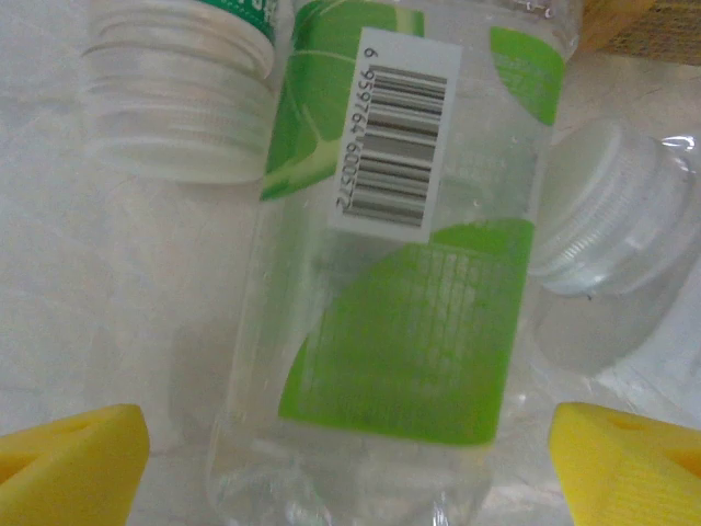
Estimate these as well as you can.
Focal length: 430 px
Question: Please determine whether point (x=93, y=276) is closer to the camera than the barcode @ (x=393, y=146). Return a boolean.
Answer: false

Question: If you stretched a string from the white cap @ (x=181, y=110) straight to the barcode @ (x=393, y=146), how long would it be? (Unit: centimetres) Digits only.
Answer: 4.2

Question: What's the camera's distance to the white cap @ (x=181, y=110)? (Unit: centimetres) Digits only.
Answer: 8.2

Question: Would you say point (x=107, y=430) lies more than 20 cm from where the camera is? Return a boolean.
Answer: false

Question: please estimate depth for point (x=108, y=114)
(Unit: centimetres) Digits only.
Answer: 8.6

